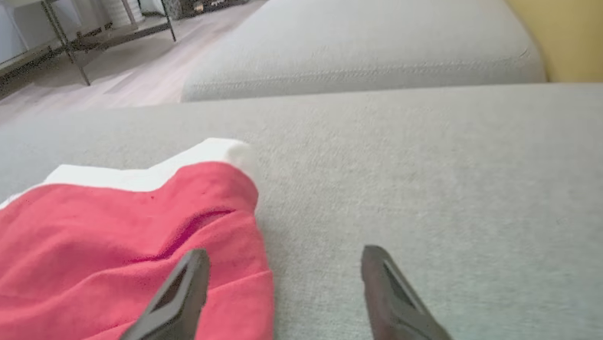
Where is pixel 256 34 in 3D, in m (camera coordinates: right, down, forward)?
(-0.081, -0.235, 0.706)

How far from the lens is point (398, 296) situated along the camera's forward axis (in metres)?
0.088

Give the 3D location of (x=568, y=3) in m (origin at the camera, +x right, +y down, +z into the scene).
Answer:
(0.339, -0.210, 0.525)

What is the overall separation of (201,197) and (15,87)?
8.943 ft

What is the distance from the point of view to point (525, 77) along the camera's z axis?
53.4 cm

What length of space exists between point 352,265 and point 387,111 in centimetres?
18.0

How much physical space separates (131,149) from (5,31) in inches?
97.27

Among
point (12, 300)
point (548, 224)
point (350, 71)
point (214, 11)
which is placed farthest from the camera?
point (214, 11)

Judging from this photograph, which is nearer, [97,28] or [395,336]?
[395,336]

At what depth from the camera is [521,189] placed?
8.36 inches

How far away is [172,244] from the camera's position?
0.166m

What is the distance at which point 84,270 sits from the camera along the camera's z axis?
0.520 ft

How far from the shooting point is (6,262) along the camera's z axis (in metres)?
0.164

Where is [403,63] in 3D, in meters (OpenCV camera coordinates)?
(0.139, -0.143, 0.554)

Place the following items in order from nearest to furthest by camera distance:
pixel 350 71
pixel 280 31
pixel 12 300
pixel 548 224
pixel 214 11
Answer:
1. pixel 12 300
2. pixel 548 224
3. pixel 350 71
4. pixel 280 31
5. pixel 214 11

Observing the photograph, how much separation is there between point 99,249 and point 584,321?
204 millimetres

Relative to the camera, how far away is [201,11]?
3.165 m

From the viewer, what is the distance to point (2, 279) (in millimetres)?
154

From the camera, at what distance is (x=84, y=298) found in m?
0.144

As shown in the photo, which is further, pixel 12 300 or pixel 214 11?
pixel 214 11

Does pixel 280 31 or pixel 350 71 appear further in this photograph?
pixel 280 31

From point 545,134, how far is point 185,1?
3322 mm

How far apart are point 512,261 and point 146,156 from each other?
10.91 inches
